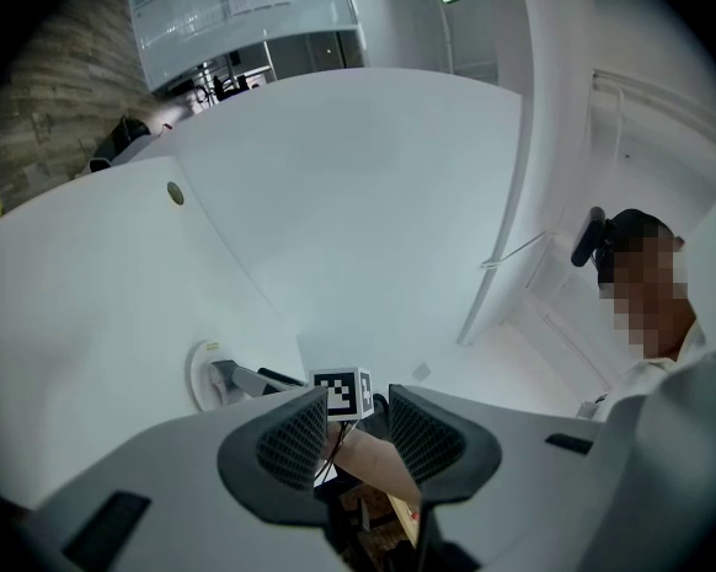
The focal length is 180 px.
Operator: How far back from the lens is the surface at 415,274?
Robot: As far as I can tell, the surface at 415,274 is 93.4 cm from the camera.
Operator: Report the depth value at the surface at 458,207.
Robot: The distance from the camera to the surface at 458,207 is 76.1 cm.
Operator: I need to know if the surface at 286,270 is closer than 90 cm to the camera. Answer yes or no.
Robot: Yes
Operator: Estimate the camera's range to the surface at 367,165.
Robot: Along the camera's viewing axis, the surface at 367,165 is 52.3 cm out.
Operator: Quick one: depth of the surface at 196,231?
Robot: Looking through the camera, the surface at 196,231 is about 35.7 cm away.
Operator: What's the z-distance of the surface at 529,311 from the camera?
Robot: The surface at 529,311 is at a depth of 182.9 cm.
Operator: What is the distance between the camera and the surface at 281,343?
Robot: The surface at 281,343 is at a depth of 62.2 cm.
